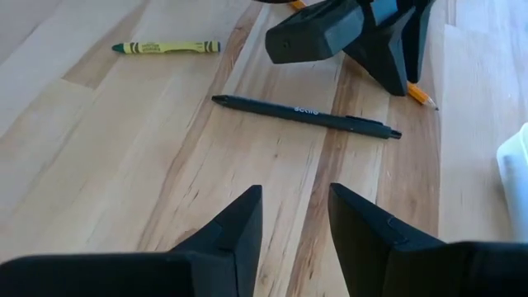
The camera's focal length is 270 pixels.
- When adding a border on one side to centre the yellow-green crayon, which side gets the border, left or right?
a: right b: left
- b
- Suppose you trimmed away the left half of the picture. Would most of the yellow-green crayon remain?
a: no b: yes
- a
